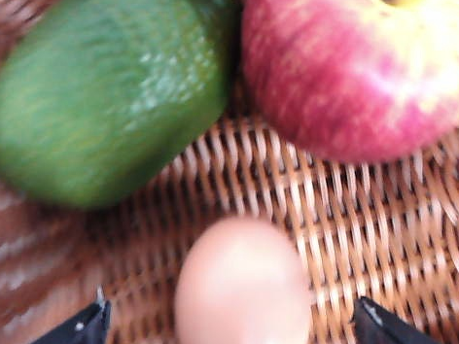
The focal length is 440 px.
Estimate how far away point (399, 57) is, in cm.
9.1
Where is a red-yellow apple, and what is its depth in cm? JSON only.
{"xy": [365, 64], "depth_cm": 9.1}
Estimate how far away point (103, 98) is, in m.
0.106
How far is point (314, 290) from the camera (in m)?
0.165
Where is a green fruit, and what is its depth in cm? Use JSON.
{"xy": [119, 79], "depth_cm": 10.6}
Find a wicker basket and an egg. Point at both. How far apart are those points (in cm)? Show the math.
Wicker basket: at (428, 232), depth ≈ 16.4 cm
Egg: at (241, 298), depth ≈ 12.4 cm
Offset in the image plane ≈ 7.1 cm
Depth offset = 16.4 − 12.4 = 4.0 cm
Straight-line distance = √(offset in the image plane² + depth offset²) = √(7.1² + 4.0²) = 8.1 cm
